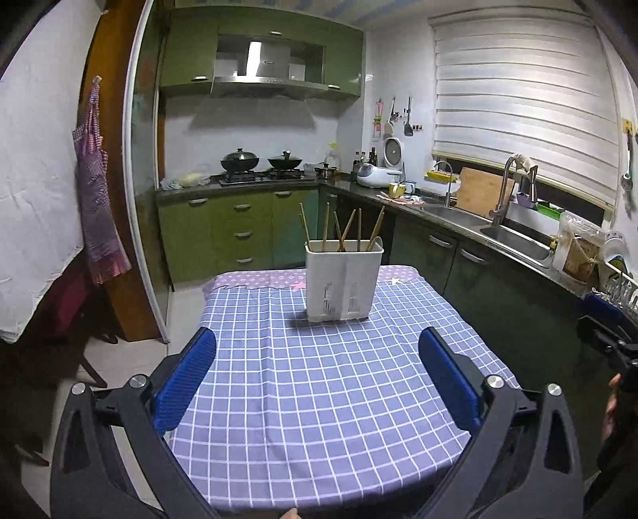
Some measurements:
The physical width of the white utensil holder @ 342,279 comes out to 13.9 centimeters.
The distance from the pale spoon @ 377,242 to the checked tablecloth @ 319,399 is 32.2 centimeters.
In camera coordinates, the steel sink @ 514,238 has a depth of 89.1 centimeters.
